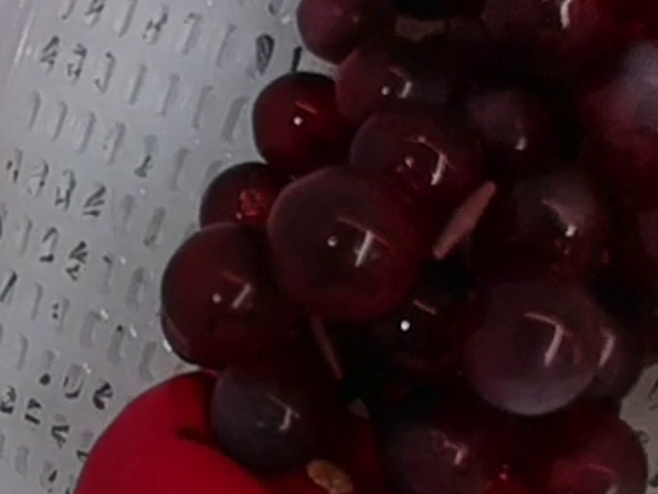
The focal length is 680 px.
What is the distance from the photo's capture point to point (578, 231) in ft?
0.302

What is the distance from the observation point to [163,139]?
165 millimetres

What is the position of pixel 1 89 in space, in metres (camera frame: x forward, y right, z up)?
(0.174, -0.090, 0.046)

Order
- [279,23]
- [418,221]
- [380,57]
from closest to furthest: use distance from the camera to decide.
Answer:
[418,221]
[380,57]
[279,23]

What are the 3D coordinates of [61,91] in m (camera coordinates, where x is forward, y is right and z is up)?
(0.170, -0.070, 0.043)

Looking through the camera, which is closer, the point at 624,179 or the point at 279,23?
the point at 624,179

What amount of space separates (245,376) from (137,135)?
0.087m

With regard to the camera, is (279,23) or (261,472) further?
(279,23)

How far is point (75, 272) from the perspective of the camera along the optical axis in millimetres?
173

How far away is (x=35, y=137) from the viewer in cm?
17.2

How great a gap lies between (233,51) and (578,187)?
9.7 cm

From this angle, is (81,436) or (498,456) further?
(81,436)

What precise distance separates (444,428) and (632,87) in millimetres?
56

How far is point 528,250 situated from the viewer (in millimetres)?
92

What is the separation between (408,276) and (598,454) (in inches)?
1.65

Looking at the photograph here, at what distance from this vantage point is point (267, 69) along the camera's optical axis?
158 millimetres

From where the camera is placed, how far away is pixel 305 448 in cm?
10.2

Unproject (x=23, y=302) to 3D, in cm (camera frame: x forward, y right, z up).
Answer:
(17.6, -8.5, -1.4)

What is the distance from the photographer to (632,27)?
0.089 meters

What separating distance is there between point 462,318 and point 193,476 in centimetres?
4.6

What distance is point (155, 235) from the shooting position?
16.8 cm

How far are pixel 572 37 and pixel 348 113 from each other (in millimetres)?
42

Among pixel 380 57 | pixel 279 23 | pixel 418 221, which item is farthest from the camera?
pixel 279 23
